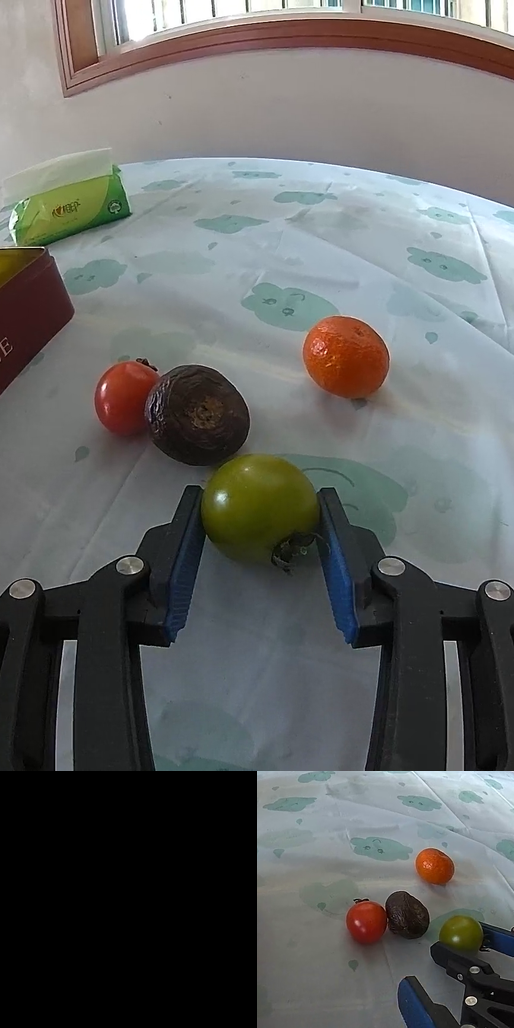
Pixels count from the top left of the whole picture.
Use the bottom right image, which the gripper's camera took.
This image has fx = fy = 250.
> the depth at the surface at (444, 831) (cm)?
31.6 centimeters
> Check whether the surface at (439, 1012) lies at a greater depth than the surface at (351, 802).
no
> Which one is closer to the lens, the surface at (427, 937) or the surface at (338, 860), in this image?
the surface at (427, 937)
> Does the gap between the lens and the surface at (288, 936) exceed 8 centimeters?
yes
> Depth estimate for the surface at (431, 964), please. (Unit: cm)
19.5 centimeters
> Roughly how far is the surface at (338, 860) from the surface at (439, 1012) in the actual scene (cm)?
19.5 centimeters
